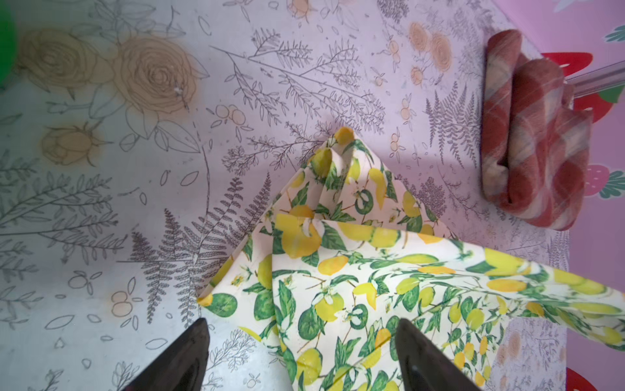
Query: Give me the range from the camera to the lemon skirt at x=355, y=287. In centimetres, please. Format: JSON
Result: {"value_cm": 16.3}
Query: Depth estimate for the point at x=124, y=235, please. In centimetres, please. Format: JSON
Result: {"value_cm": 12.0}
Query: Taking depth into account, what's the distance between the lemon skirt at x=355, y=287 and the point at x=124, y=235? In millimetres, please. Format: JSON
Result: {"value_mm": 150}
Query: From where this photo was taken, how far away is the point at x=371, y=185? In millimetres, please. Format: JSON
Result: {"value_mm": 167}
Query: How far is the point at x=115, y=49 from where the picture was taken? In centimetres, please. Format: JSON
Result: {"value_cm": 11.8}
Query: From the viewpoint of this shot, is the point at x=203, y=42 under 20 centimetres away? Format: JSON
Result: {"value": true}
